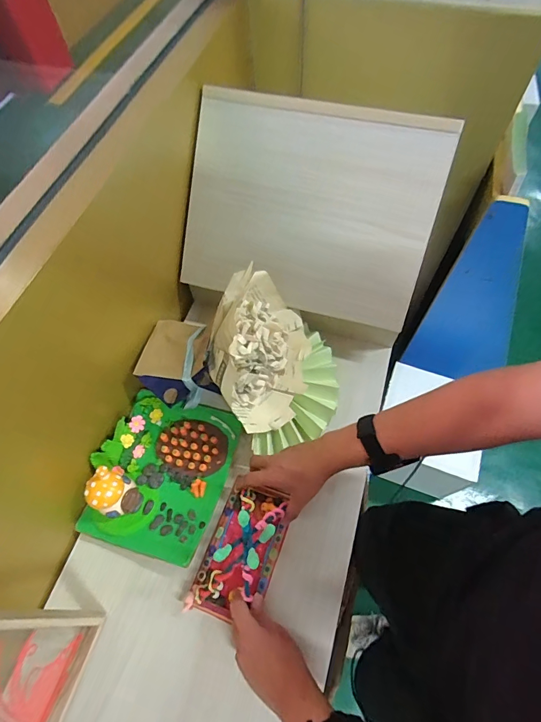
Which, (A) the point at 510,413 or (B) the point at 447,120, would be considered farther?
(B) the point at 447,120

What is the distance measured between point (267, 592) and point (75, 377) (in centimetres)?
43.4

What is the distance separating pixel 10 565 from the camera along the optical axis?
22.00 inches

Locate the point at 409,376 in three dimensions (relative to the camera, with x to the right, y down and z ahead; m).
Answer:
(0.451, 0.049, 1.277)

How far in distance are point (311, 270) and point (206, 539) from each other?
461 mm

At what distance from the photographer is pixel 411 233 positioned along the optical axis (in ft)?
2.02

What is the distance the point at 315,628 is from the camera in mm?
541

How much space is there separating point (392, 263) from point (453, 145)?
7.13 inches

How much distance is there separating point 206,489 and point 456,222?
819 mm

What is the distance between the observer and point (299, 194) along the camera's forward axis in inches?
25.33

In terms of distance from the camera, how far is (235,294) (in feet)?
1.84

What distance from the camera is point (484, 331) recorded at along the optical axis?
113.4 centimetres

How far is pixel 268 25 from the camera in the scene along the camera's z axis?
2.443 feet

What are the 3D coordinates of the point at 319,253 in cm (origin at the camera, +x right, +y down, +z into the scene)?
(8.2, -18.0, 66.1)

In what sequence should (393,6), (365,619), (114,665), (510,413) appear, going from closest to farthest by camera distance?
(510,413) < (114,665) < (393,6) < (365,619)

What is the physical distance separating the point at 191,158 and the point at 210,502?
0.56 m

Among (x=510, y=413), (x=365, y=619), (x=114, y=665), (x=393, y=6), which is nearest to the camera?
(x=510, y=413)

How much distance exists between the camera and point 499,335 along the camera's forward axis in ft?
3.72

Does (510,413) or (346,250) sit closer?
(510,413)

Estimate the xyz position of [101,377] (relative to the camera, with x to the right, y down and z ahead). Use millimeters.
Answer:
(-276, 27, 645)

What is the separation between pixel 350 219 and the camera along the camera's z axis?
0.63 m

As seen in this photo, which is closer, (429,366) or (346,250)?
(346,250)

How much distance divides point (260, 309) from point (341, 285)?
0.502 feet
